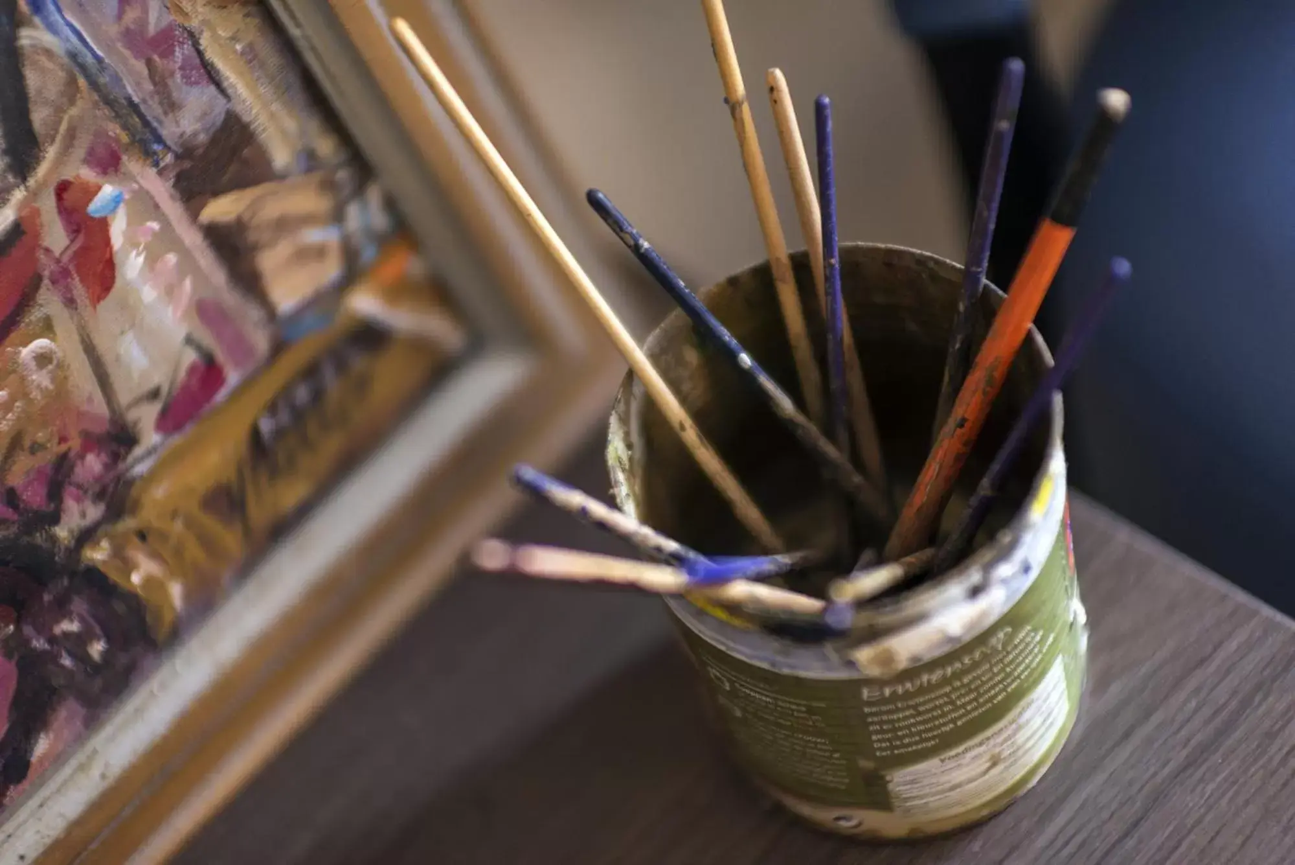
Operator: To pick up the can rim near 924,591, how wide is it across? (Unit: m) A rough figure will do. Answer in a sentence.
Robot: The physical width of the can rim near 924,591 comes out to 0.10 metres.
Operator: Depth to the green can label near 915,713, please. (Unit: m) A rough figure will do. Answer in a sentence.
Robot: The camera is separated from the green can label near 915,713 by 0.39 metres.
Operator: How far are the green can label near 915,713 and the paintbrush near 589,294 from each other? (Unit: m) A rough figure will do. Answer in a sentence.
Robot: Measured point to point, the green can label near 915,713 and the paintbrush near 589,294 are 0.12 metres apart.
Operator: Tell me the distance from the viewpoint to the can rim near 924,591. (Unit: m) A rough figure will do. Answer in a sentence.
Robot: From the look of it, the can rim near 924,591 is 0.37 metres from the camera.
